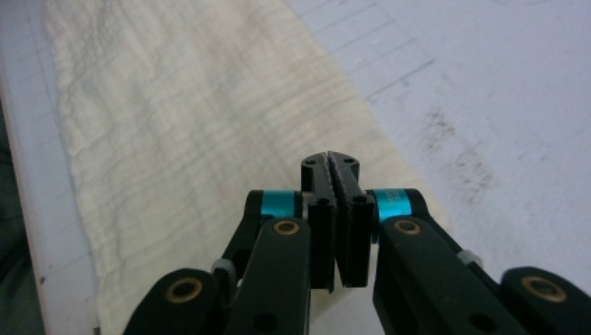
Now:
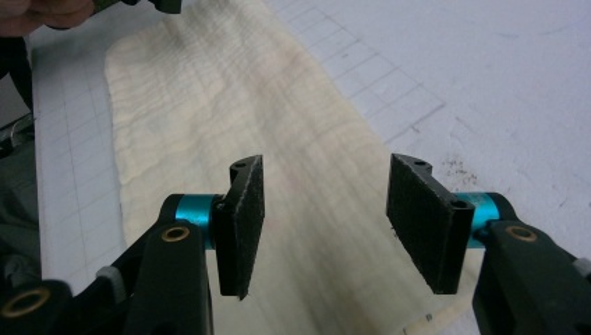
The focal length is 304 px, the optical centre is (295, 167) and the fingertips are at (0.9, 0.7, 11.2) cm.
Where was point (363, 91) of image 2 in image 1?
[357, 40]
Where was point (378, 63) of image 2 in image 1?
[374, 14]
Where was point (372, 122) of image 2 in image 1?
[364, 71]
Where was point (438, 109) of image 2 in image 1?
[427, 65]
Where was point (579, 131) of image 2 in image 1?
[544, 97]
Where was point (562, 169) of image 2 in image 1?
[525, 128]
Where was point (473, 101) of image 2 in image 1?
[461, 59]
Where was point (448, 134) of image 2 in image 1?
[433, 89]
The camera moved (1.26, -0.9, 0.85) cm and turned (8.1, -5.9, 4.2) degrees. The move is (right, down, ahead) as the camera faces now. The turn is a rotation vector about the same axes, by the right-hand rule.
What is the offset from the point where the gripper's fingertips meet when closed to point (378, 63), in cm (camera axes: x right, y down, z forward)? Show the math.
Match in image 1: (374, 14)
Lens distortion: small
Corrected for the turn = (374, 14) rotated by (-8.1, 5.9, -4.2) degrees = (393, 55)
Shift in x = 393 - 378 = 15 px
Pixels from centre = 393 - 295 = 98 px
Depth = (focal length · move right - pixels from centre · move ahead) / shift = (304 · 1.26 - 98 · 0.85) / 15 = (383.04 - 83.3) / 15 = 299.74 / 15 = 20.0 cm
Right of the camera = (x - centre x) · depth / focal length = (378 - 295) · 20.0 / 304 = 5.5 cm
Down from the camera = (y - centre y) · depth / focal length = (63 - 167) · 20.0 / 304 = -6.8 cm
Offset = (right, down, depth) - fingertips = (5.5, -6.8, 20.0) - (0.9, 0.7, 11.2) = (4.6, -7.5, 8.8) cm
If I closed now, would that point be between the fingertips? no
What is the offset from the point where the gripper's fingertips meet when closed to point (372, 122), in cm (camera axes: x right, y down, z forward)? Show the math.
Match in image 1: (364, 71)
Lens distortion: small
Corrected for the turn = (364, 71) rotated by (-8.1, 5.9, -4.2) degrees = (389, 109)
Shift in x = 389 - 372 = 17 px
Pixels from centre = 389 - 295 = 94 px
Depth = (focal length · move right - pixels from centre · move ahead) / shift = (304 · 1.26 - 94 · 0.85) / 17 = (383.04 - 79.9) / 17 = 303.14 / 17 = 17.8 cm
Right of the camera = (x - centre x) · depth / focal length = (372 - 295) · 17.8 / 304 = 4.5 cm
Down from the camera = (y - centre y) · depth / focal length = (122 - 167) · 17.8 / 304 = -2.6 cm
Offset = (right, down, depth) - fingertips = (4.5, -2.6, 17.8) - (0.9, 0.7, 11.2) = (3.6, -3.3, 6.6) cm
If I closed now, would that point be between the fingertips? no
